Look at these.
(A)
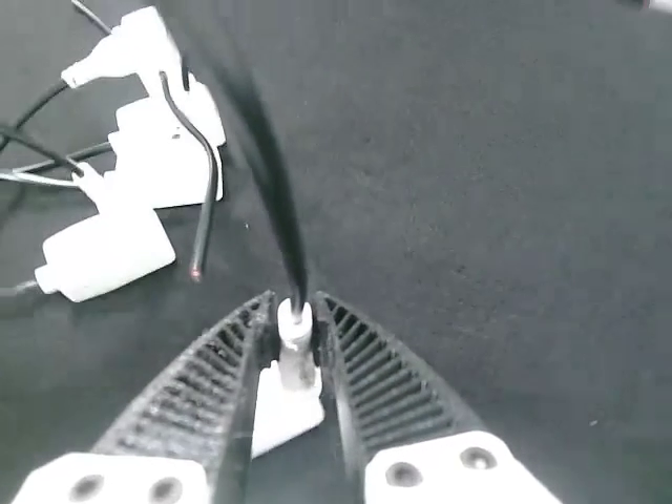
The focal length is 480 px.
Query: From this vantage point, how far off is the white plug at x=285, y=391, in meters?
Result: Its depth is about 0.137 m.
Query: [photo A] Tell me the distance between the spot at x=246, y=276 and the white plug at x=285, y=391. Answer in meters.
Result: About 0.090 m apart.
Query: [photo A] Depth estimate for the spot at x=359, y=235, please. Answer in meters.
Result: It's about 0.229 m away.
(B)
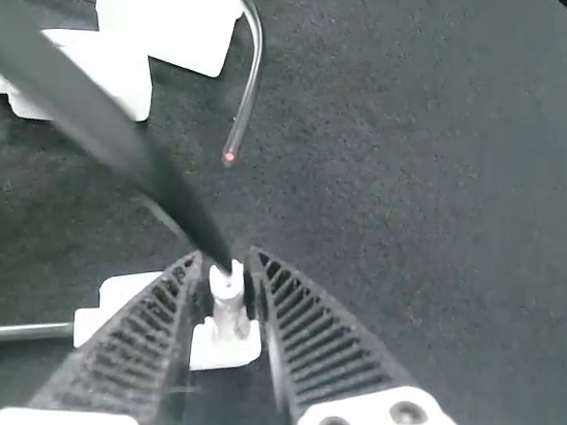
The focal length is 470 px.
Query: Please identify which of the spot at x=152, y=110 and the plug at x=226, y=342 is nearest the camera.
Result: The plug at x=226, y=342, by the look of it.
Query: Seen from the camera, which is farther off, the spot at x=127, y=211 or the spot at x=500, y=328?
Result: Farther: the spot at x=500, y=328
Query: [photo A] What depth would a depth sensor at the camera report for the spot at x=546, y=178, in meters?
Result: About 0.246 m from the camera.
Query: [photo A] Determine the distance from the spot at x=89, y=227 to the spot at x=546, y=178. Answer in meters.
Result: About 0.221 m.
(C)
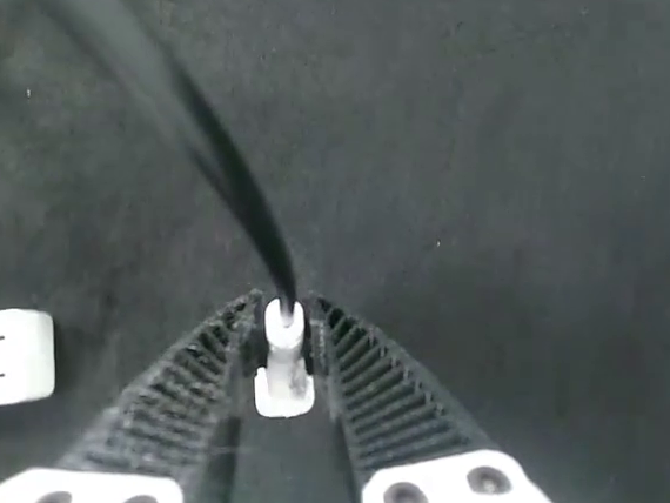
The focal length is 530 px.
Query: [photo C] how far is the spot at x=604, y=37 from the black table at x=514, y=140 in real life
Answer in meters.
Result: Best guess: 0.060 m.
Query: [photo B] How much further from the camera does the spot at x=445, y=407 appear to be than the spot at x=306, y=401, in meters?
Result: 0.099 m farther.
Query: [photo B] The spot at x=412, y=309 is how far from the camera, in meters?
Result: 0.193 m, roughly.
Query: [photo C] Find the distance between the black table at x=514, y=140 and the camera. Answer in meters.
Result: Depth: 0.208 m.
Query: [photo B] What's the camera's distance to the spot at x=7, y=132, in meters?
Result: Its depth is about 0.166 m.
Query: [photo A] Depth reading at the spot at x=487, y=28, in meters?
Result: Depth: 0.314 m.
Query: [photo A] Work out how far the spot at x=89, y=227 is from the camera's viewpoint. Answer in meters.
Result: Looks like 0.209 m.
